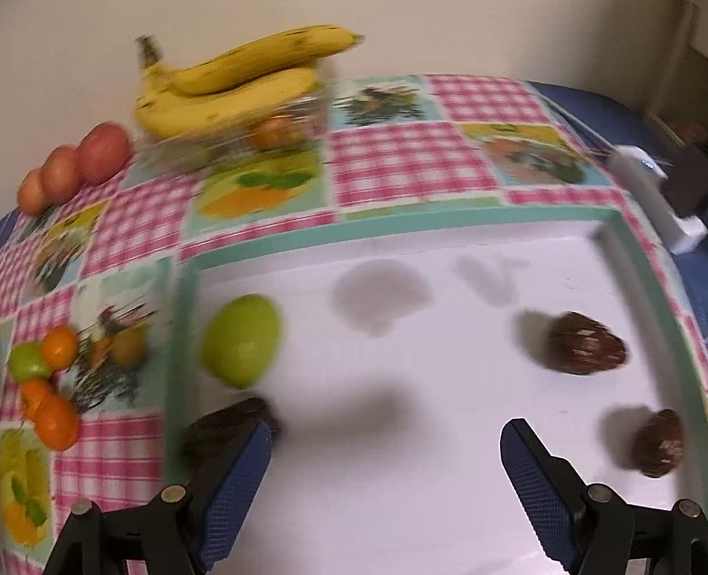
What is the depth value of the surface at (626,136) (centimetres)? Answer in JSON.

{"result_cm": 30.8}

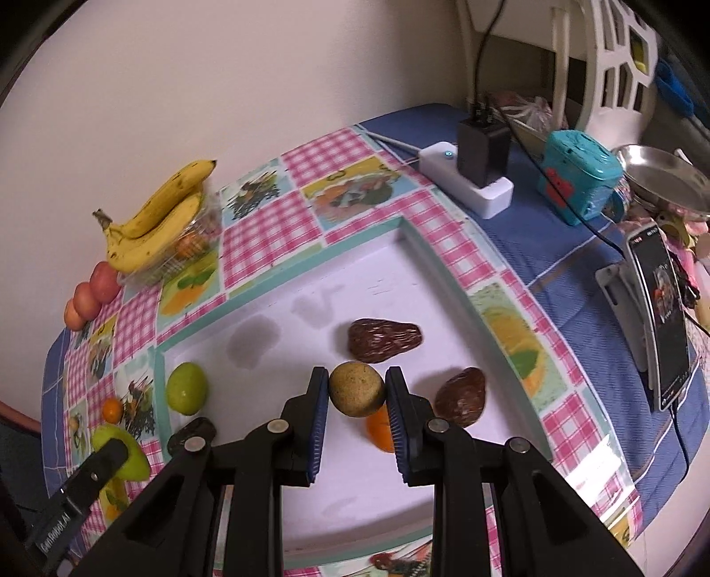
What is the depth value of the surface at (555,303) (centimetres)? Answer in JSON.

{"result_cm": 18.9}

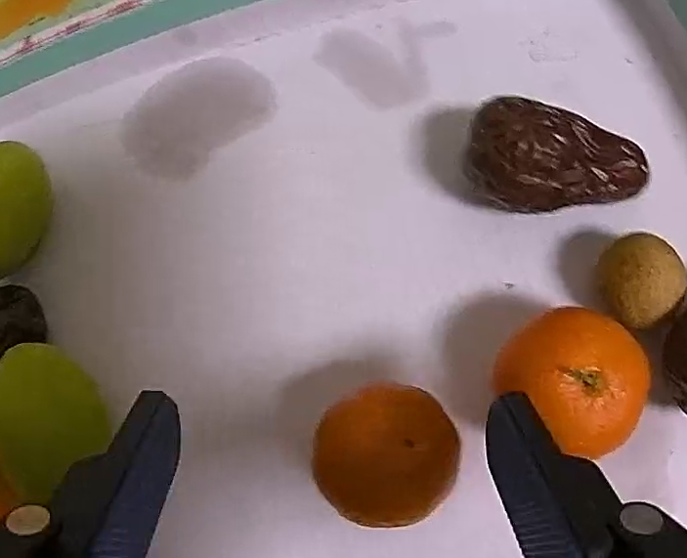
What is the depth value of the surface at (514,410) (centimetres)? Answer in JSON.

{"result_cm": 10.2}

